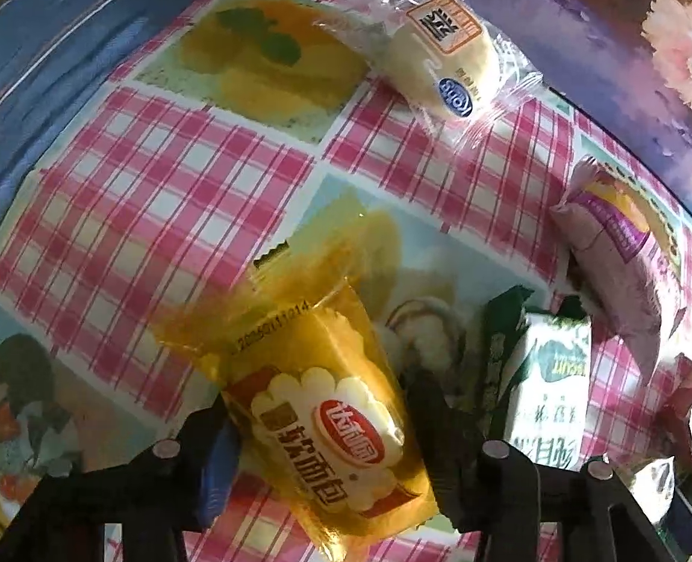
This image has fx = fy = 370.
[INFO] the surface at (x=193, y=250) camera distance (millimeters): 136
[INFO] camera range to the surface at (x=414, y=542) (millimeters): 118
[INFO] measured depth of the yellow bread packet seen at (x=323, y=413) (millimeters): 87
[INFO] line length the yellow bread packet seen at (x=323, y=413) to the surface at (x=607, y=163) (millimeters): 232
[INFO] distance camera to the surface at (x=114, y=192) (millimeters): 138
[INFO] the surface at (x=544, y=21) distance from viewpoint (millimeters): 165
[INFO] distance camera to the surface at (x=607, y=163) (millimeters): 189
